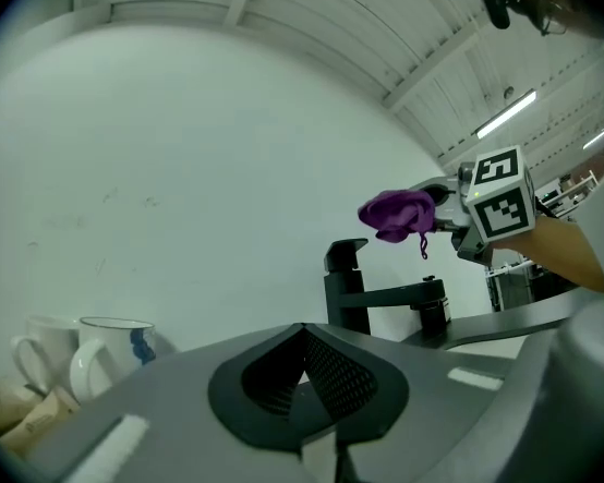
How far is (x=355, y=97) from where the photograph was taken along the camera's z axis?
0.937m

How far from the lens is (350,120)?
639 millimetres

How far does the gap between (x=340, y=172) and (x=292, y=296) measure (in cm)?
34.3

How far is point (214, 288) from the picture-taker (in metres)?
0.193

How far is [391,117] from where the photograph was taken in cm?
139.4

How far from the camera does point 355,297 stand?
0.170 metres

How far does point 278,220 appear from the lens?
0.274 m

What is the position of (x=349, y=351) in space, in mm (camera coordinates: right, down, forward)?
(22, 52, 67)

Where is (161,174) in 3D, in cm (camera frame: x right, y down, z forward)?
(-21.6, -10.4, 20.0)

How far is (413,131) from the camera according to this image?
6.461ft

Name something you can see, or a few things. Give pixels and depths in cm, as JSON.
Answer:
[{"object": "cloth", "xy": [397, 214], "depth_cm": 19.6}, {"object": "faucet", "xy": [345, 286], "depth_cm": 19.7}]

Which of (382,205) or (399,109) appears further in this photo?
(399,109)

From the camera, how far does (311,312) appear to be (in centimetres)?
24.6

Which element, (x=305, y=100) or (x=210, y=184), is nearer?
(x=210, y=184)

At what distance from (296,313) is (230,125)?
38.9cm

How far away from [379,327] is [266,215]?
32.2cm

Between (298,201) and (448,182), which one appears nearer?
(448,182)

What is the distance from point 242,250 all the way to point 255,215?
0.063 m
